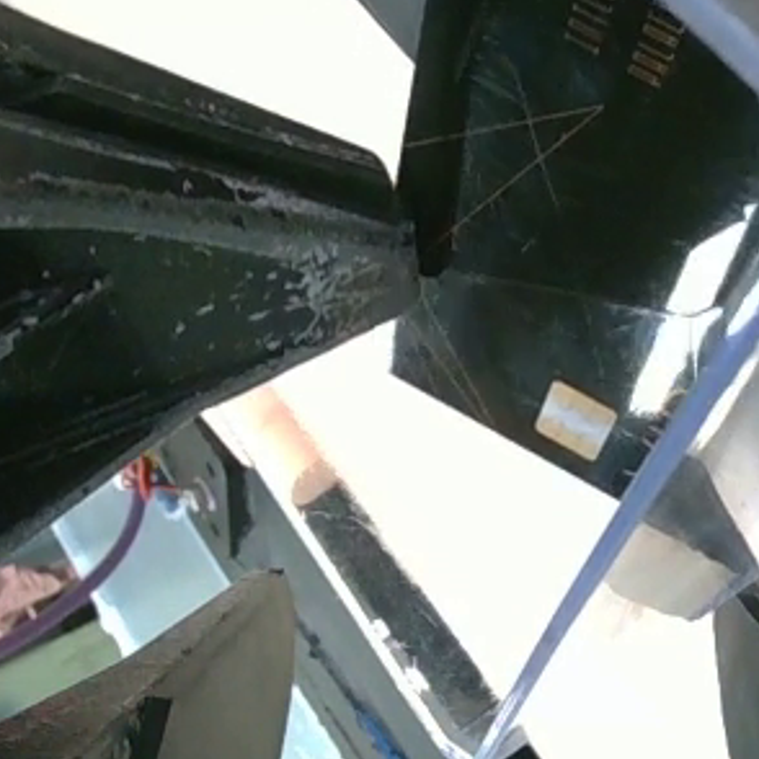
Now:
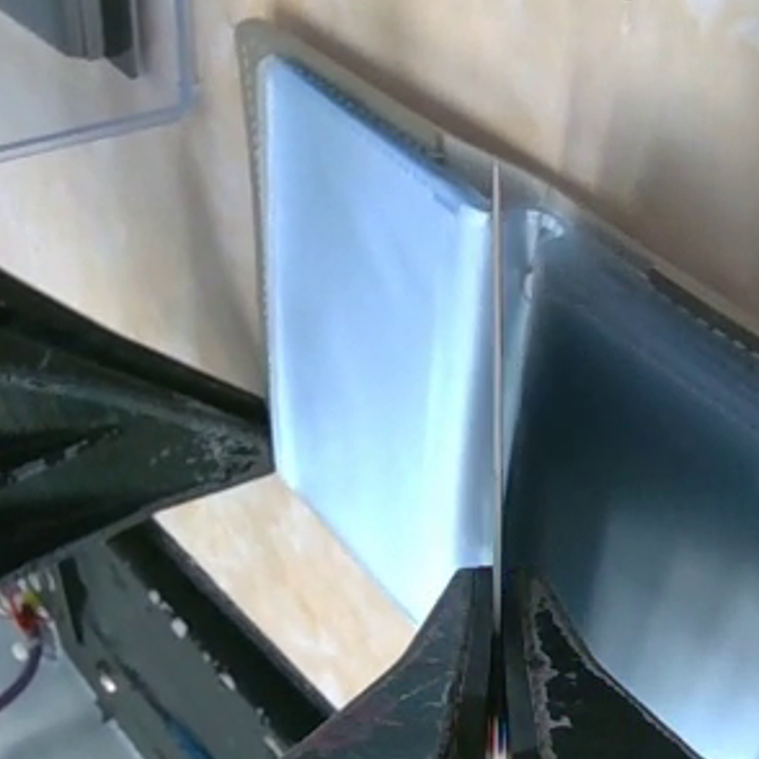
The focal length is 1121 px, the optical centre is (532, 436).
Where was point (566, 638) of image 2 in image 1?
on the gripper
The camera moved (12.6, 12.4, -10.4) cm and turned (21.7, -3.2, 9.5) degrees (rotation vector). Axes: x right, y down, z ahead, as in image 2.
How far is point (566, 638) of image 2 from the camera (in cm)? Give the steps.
In image 1: it moves with the camera, so can't triangulate
Depth ≈ 11.4 cm
